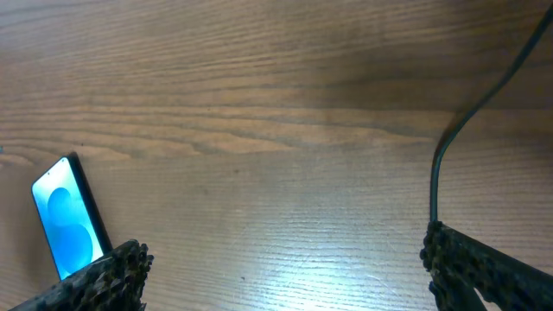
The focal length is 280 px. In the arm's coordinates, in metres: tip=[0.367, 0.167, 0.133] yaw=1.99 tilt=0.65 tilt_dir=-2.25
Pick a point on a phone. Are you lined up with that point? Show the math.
Phone: pixel (75, 232)
Going straight down, the gripper lands at: (330, 221)
Error right in the picture ≈ -0.277 m
Error up in the picture ≈ -0.023 m
Picture right, in the arm's axes = (cos(yaw), sin(yaw)) = (cos(1.99), sin(1.99)) = (-0.407, 0.913)
Picture up, in the arm's axes = (-sin(yaw), cos(yaw)) = (-0.913, -0.407)
Move = error right * picture right + error up * picture up = -0.277 * (-0.407, 0.913) + (-0.023) * (-0.913, -0.407) = (0.134, -0.244) m
Target = tip + move = (0.367, 0.167) + (0.134, -0.244) = (0.501, -0.077) m
Length of the move = sqrt(0.134^2 + (-0.244)^2) = 0.278 m
Lined up (within 0.02 m)? 0.278 >= 0.02, so no
